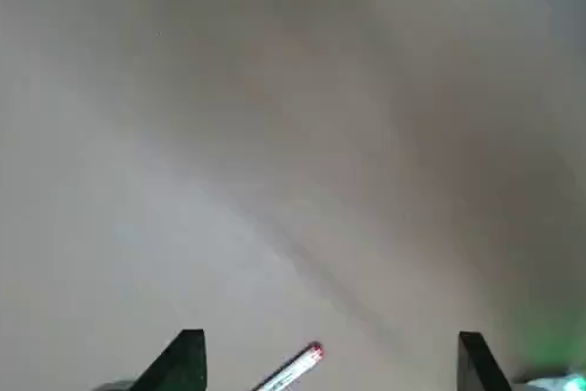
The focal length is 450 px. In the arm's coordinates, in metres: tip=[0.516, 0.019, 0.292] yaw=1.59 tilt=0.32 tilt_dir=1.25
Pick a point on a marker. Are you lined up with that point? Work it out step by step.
Marker: pixel (312, 355)
Going straight down, the gripper lands at: (263, 179)
Error right in the picture ≈ 0.039 m
Error up in the picture ≈ -0.195 m
Picture right, in the arm's axes = (cos(yaw), sin(yaw)) = (cos(1.59), sin(1.59)) = (-0.019, 1.000)
Picture up, in the arm's axes = (-sin(yaw), cos(yaw)) = (-1.000, -0.019)
Move = error right × picture right + error up × picture up = 0.039 × (-0.019, 1.000) + (-0.195) × (-1.000, -0.019) = (0.194, 0.043) m
Goal = tip + move = (0.516, 0.019) + (0.194, 0.043) = (0.710, 0.062) m
Distance to move = √(0.194² + 0.043²) = 0.199 m
Lined up (within 0.02 m)? 0.199 ≥ 0.02, so no
